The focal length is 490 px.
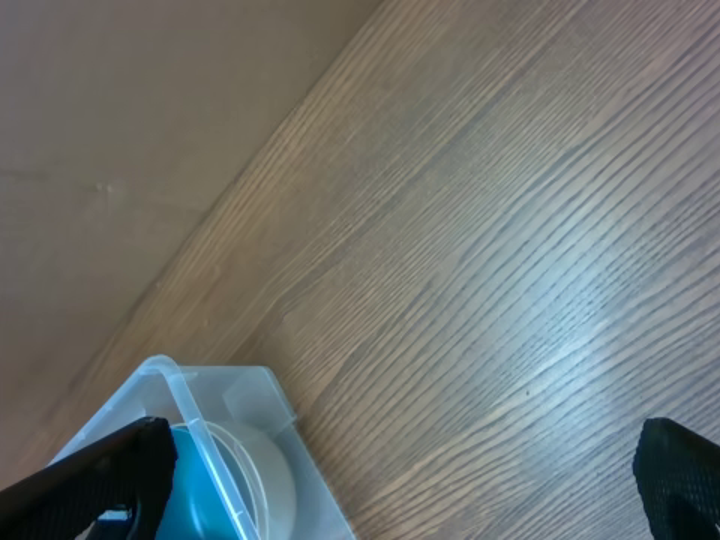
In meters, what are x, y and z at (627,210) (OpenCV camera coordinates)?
(0.208, -0.046, 0.361)

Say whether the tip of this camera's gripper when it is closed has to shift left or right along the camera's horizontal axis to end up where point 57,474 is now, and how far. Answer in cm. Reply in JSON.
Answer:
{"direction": "left", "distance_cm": 5.0}

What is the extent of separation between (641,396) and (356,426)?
0.839 ft

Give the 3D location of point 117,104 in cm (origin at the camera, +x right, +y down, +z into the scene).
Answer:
(-20.9, -14.4, 43.6)

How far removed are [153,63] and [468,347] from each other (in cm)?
36.3

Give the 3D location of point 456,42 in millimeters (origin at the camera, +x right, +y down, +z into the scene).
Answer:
(91, -212, 446)

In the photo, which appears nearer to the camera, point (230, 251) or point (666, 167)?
point (666, 167)

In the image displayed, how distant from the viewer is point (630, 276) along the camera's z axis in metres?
0.36

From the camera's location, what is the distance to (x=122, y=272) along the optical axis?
0.60 m

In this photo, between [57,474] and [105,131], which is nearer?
[57,474]

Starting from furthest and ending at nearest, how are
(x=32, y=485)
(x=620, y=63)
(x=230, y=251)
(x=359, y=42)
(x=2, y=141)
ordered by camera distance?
(x=230, y=251) → (x=359, y=42) → (x=2, y=141) → (x=620, y=63) → (x=32, y=485)

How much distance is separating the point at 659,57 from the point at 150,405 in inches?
21.12

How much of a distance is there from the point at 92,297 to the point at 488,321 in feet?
1.56

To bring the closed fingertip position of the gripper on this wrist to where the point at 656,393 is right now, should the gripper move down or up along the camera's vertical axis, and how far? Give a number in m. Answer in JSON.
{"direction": "down", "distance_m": 0.057}

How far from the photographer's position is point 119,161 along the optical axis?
0.48 m

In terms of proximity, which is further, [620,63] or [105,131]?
[105,131]

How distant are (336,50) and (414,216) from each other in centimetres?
20.5

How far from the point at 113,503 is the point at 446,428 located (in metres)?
0.38

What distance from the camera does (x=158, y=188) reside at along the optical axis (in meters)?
0.53

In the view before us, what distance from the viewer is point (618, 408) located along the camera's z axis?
1.167 ft

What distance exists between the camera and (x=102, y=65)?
0.40 metres

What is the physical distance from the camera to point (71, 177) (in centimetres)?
46.7

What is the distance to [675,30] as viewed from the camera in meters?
0.35

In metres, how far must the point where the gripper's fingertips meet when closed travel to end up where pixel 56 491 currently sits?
0.06

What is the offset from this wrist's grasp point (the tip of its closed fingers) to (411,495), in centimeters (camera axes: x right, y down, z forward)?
(4.1, 17.1, 34.6)

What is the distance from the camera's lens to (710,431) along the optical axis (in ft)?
1.06

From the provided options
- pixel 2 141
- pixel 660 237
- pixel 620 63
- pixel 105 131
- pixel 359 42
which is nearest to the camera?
pixel 660 237
